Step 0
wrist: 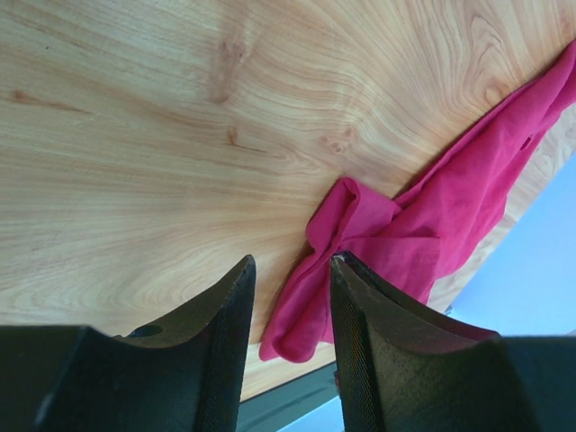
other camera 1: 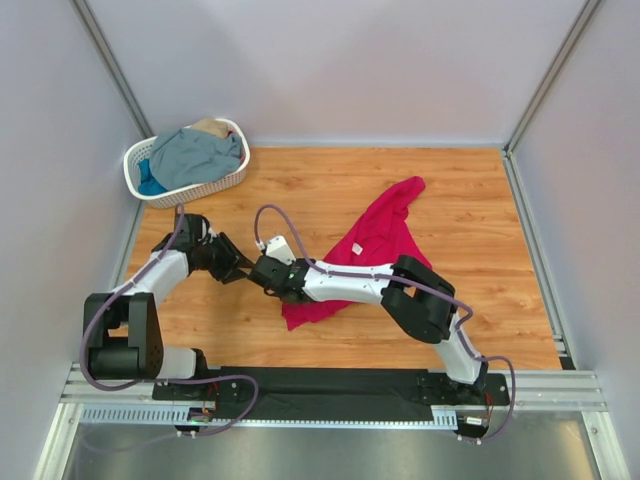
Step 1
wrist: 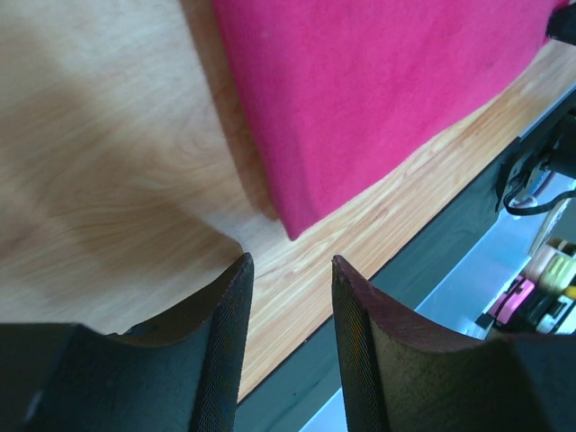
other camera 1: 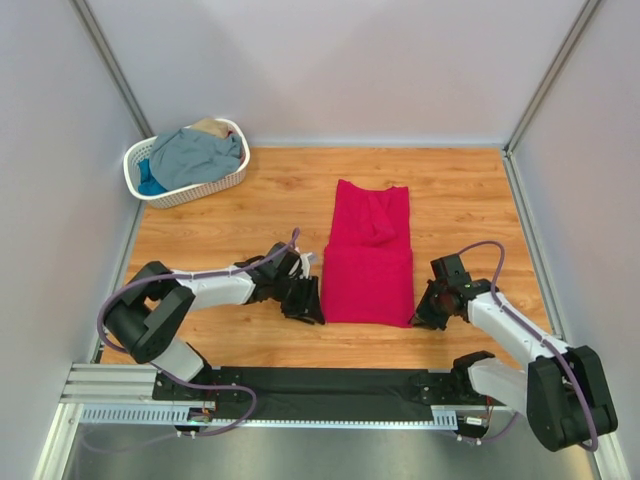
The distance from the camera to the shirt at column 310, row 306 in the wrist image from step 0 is 26.4 cm.
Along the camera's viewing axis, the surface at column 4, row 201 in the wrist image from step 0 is 11.4 cm out.
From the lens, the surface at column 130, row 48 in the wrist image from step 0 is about 11.1 cm away.
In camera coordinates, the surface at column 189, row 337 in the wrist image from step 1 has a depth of 6.7 cm.
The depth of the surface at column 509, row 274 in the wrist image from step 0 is 79.2 cm.
